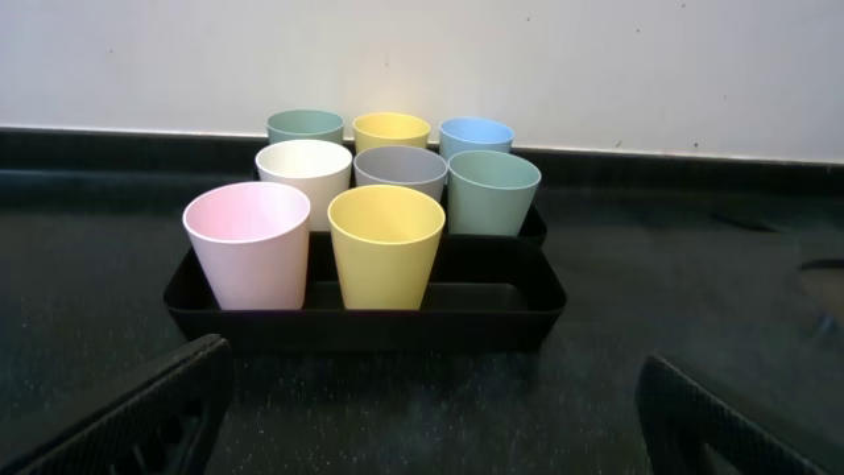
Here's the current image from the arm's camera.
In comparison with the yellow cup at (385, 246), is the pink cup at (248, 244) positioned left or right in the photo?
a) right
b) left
b
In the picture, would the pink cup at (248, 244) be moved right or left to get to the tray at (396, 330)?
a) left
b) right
b
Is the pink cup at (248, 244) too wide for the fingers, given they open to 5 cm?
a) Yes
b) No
a
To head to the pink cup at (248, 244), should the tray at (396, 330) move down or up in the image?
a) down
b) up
b
